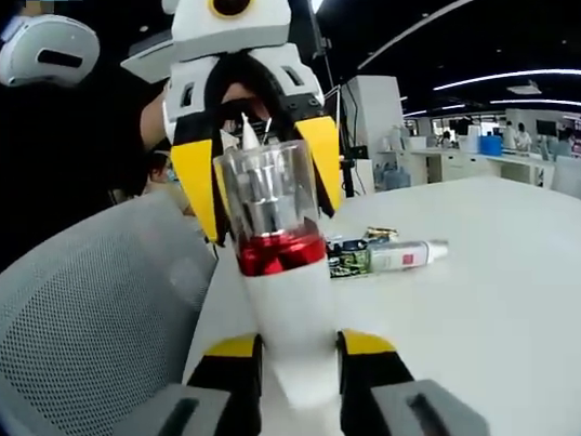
Q: How far does point <370, 220> lie from the point of view of this shot (mm)?
A: 476 millimetres
Q: Determine whether the bottle at <288, 298> is positioned farther from the camera than the small tube at <385, 256>. Answer yes or no.
A: No
Q: So how far away from us is point <431, 333> in this picture (mm)?
A: 154 millimetres
Q: Please report the distance between the lens and point <305, 255>. Measure in mm.
A: 87 millimetres
Q: Give an estimate of the distance between the small tube at <385, 256> and the bottle at <288, 298>. Measure in mm.
A: 210 millimetres
Q: Compute the depth of point <280, 194> in camera coordinates. Measure in mm.
A: 86 millimetres
Q: What's the depth of point <370, 52> in this frame (mm)?
A: 3184 millimetres
